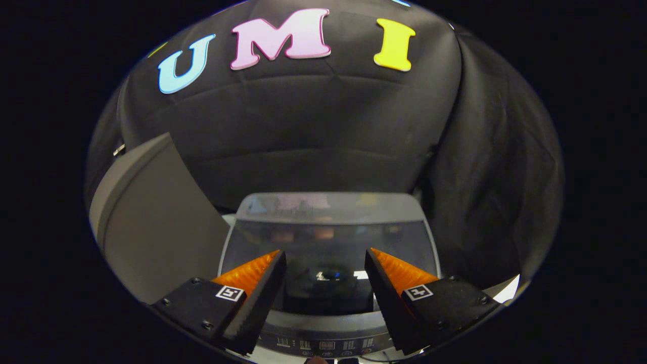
Tell me the distance between the camera and the point at (201, 229).
A. 21 cm B. 12 cm
A. 21 cm
Quick one: depth of the point at (464, 182)?
A. 50 cm B. 27 cm
A. 50 cm
From where the camera sits, does the point at (385, 92) lie nearer than the point at (453, 167)?
A. No B. Yes
B. Yes
How far does the camera sit from the point at (247, 92)?
A. 43 cm B. 28 cm C. 18 cm
A. 43 cm
depth from camera for the point at (268, 103)
A. 16 cm B. 48 cm C. 27 cm D. 9 cm
B. 48 cm
Check whether the distance from the camera to the point at (253, 78) exceeds 70 cm.
A. No B. Yes
A. No
How far does the point at (253, 78) sit from the point at (201, 229)?
A. 103 cm B. 54 cm
B. 54 cm
